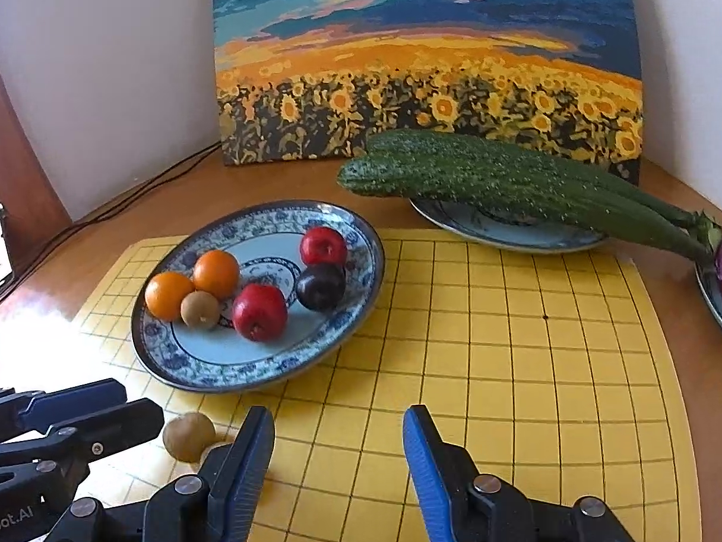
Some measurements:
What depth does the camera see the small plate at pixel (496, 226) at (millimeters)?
approximately 242 mm
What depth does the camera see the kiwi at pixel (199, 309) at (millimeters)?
approximately 207 mm
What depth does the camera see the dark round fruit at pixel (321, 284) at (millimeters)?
approximately 200 mm
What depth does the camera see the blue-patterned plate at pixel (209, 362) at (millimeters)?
approximately 201 mm
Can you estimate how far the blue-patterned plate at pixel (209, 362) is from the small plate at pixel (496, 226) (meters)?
approximately 0.214 m
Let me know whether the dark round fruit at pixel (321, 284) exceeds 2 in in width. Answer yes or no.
no
